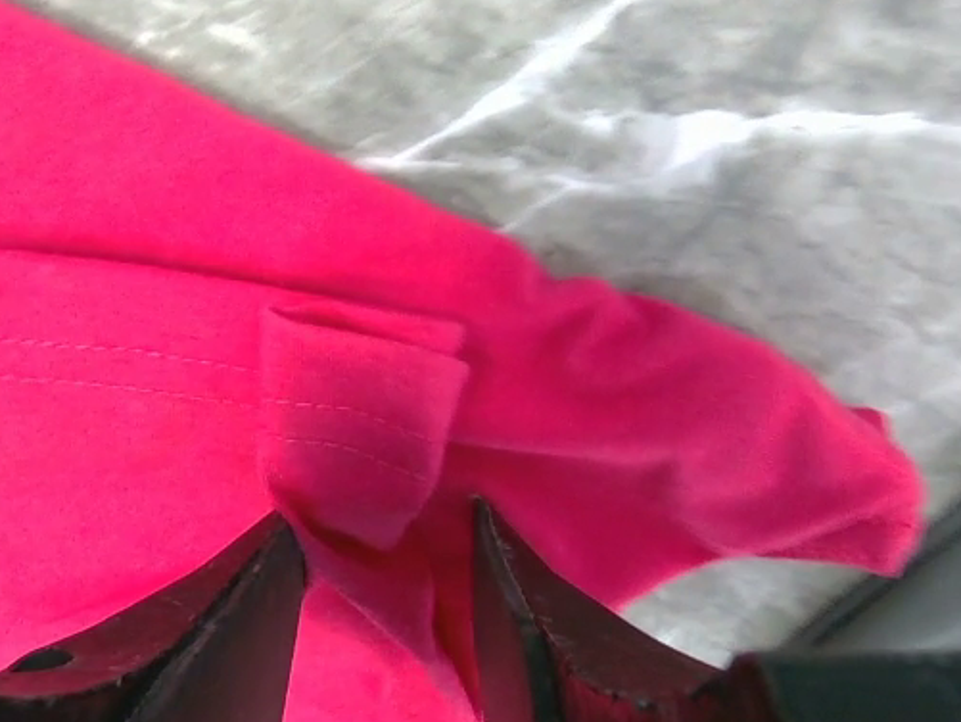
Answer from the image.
the fabric located at (73, 398) left or right of hand ... Left.
